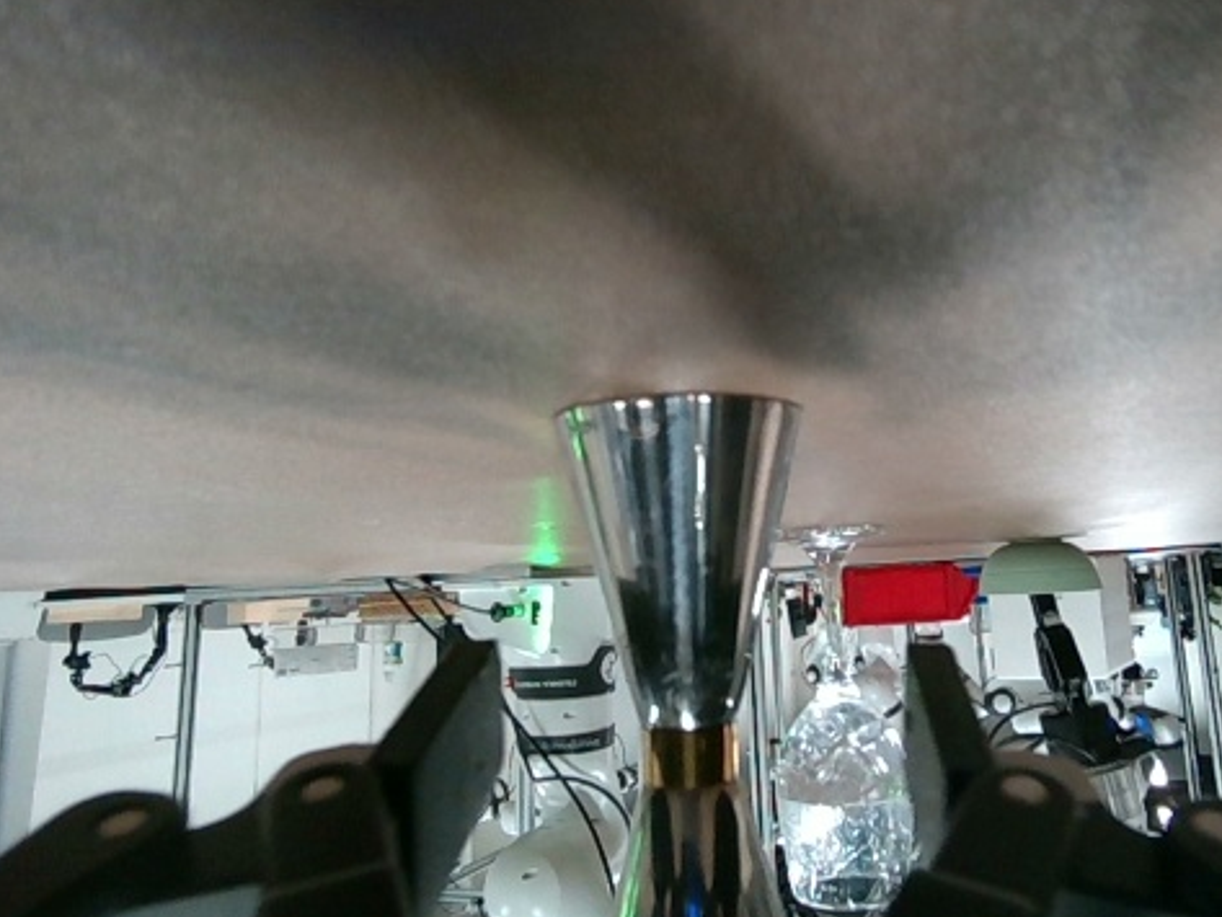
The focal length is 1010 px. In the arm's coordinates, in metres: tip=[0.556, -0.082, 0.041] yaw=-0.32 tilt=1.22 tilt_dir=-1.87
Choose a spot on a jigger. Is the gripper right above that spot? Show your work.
Jigger: pixel (673, 530)
Where the gripper would land: (685, 454)
Error right in the image ≈ -0.001 m
Error up in the image ≈ 0.023 m (as if seen from straight overhead; perspective puts the point's pixel below the landing spot)
Image right, in the arm's axes = (cos(yaw), sin(yaw)) = (cos(-0.32), sin(-0.32)) = (0.949, -0.315)
Image up, in the arm's axes = (-sin(yaw), cos(yaw)) = (0.315, 0.949)
Move = error right · image right + error up · image up = -0.001 · (0.949, -0.315) + 0.023 · (0.315, 0.949) = (0.006, 0.022) m
New position = tip + move = (0.556, -0.082) + (0.006, 0.022) = (0.562, -0.060) m
Length of the move = √(0.006² + 0.022²) = 0.023 m
Lined up (within 0.02 m)? 0.023 ≥ 0.02, so no
